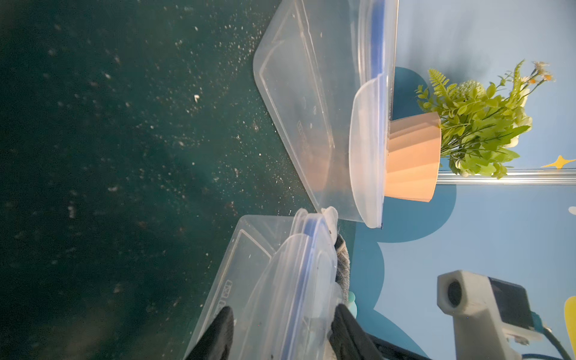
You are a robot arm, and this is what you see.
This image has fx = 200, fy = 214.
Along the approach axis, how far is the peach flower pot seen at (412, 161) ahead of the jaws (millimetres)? 341 millimetres ahead.
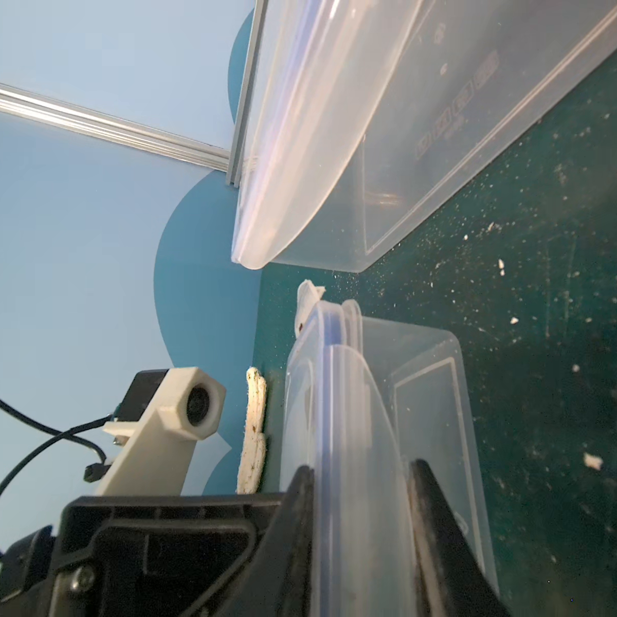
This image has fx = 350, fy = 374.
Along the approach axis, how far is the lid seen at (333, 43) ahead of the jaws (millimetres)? 40 millimetres ahead.
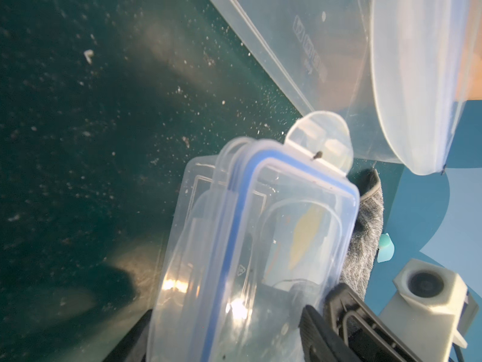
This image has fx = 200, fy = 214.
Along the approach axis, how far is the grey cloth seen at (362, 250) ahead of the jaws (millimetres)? 154 millimetres ahead.
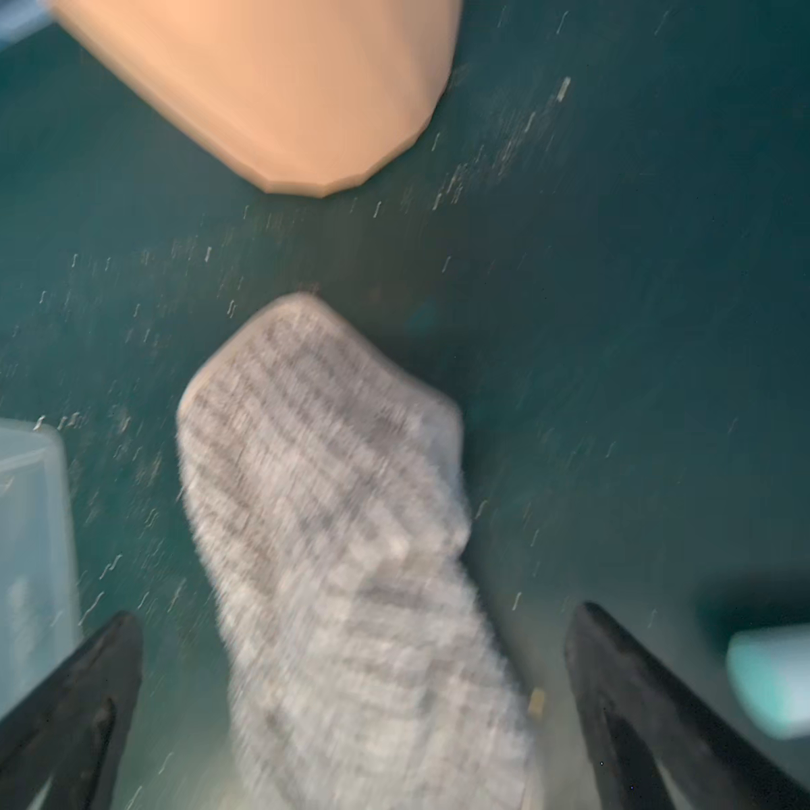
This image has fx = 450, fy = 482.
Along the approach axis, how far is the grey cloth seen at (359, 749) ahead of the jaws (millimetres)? 35 millimetres ahead.
